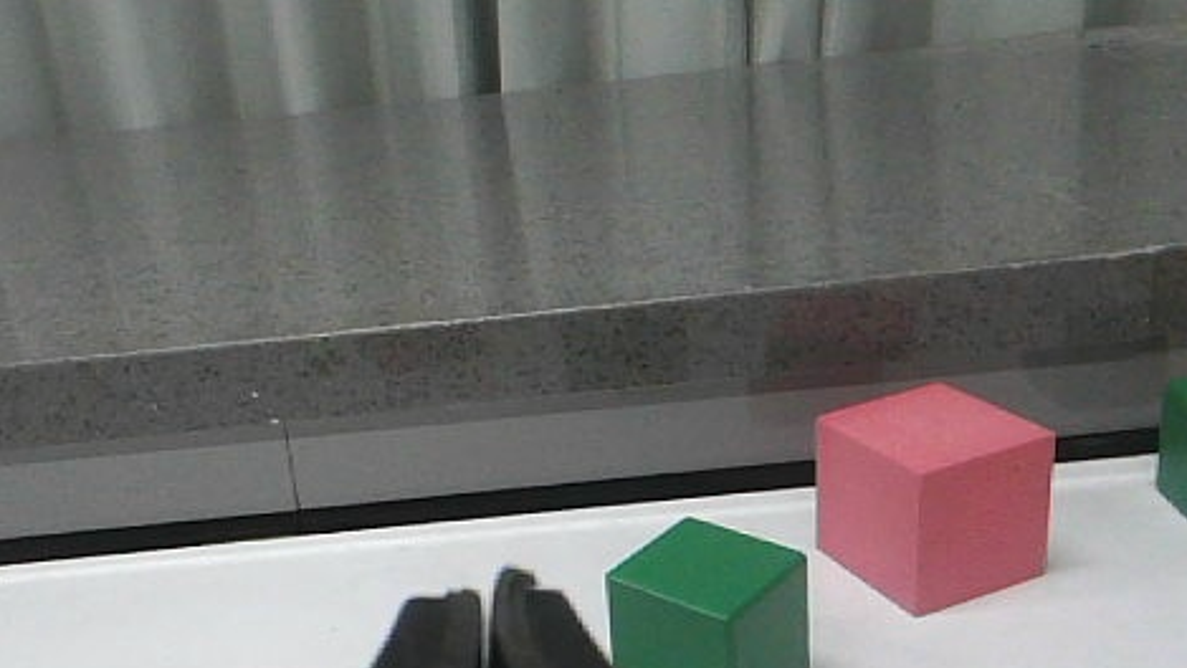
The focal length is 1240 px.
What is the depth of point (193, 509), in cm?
57.9
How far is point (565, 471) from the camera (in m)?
0.57
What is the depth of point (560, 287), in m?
0.56
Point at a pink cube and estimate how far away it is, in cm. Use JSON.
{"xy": [932, 474], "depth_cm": 44.1}
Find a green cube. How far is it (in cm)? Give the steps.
Pixel: (709, 600)
Opposite edges: (614, 634), (806, 628)
Size in the image = sqrt((806 - 614)^2 + (634 - 628)^2) = 192 px
Actual size ≈ 6.5 cm
Depth = focal length * actual size / size in the image = 1240 * 6.5 / 192 = 42.0 cm
